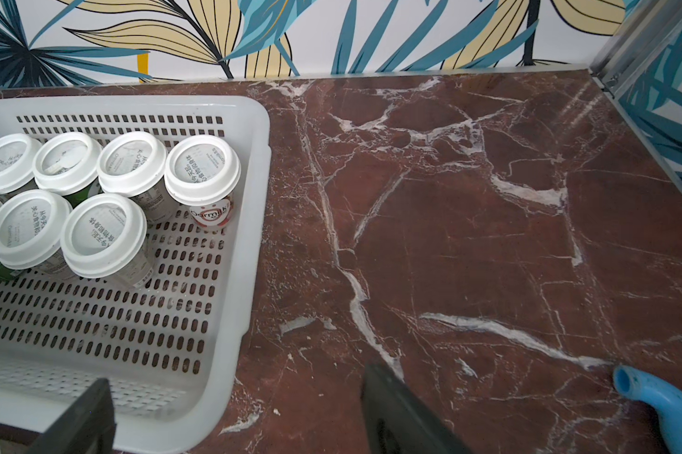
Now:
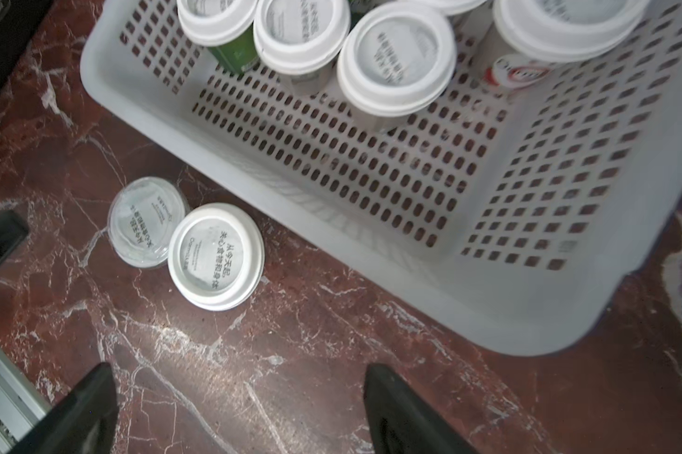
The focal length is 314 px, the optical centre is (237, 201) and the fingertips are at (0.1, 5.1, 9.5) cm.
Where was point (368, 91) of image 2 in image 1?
[87, 260]
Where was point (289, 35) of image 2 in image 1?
[23, 238]
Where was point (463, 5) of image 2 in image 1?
[141, 188]
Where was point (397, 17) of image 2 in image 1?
[99, 205]
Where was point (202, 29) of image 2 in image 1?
out of view
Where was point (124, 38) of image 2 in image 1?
out of view
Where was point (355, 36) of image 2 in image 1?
[65, 225]
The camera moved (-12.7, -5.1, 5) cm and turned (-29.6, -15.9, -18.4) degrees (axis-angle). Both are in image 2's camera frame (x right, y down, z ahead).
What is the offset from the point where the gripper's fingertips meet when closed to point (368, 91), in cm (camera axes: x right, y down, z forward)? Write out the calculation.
In image 1: (87, 260)
Lens distortion: small
With the camera's turn undone = (87, 260) rotated by (29.6, 15.9, 18.4) degrees = (193, 60)
Shift in x = 193 - 368 = -175 px
Pixels from centre = 193 - 237 = -44 px
Depth = (focal length * move right - pixels from centre * move ahead) / shift = (314 * (-12.7) - (-44) * 5) / (-175) = (-3987.8 - (-220)) / (-175) = -3767.8 / (-175) = 21.5 cm
Right of the camera ~ 8.9 cm
Down from the camera ~ -7.0 cm
Offset = (right, down, depth) - fingertips = (8.9, -7.0, 21.5) - (0.1, 5.1, 9.5) = (8.8, -12.1, 12.0) cm
Between the fingers? no
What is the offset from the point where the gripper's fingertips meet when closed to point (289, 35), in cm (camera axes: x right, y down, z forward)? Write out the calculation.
In image 1: (23, 238)
Lens distortion: small
With the camera's turn undone = (23, 238) rotated by (29.6, 15.9, 18.4) degrees = (141, 19)
Shift in x = 141 - 289 = -148 px
Pixels from centre = 141 - 237 = -96 px
Depth = (focal length * move right - pixels from centre * move ahead) / shift = (314 * (-12.7) - (-96) * 5) / (-148) = (-3987.8 - (-480)) / (-148) = -3507.8 / (-148) = 23.7 cm
Right of the camera ~ 3.9 cm
Down from the camera ~ -11.7 cm
Offset = (right, down, depth) - fingertips = (3.9, -11.7, 23.7) - (0.1, 5.1, 9.5) = (3.8, -16.8, 14.2) cm
Between the fingers? no
